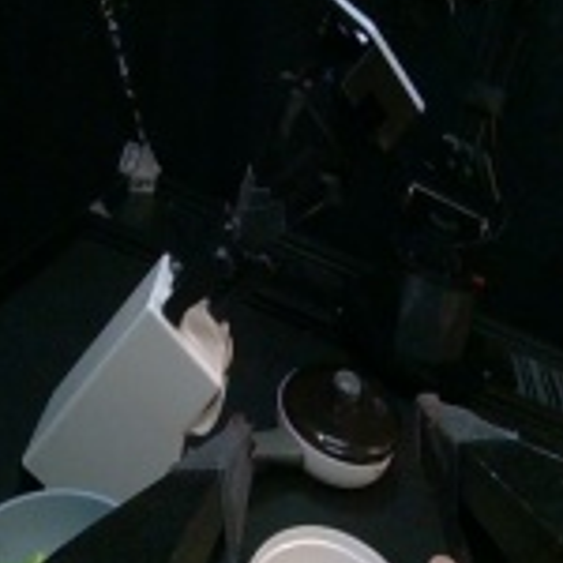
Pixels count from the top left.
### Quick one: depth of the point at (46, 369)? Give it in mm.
Approx. 567 millimetres

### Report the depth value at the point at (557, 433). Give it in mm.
Approx. 751 millimetres

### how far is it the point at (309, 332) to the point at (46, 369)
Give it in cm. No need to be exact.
Approx. 32 centimetres

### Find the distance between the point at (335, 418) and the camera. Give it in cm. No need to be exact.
Approx. 55 centimetres

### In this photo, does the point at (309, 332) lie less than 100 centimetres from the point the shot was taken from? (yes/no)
Yes

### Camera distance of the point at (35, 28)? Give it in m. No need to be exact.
Approx. 0.65 metres

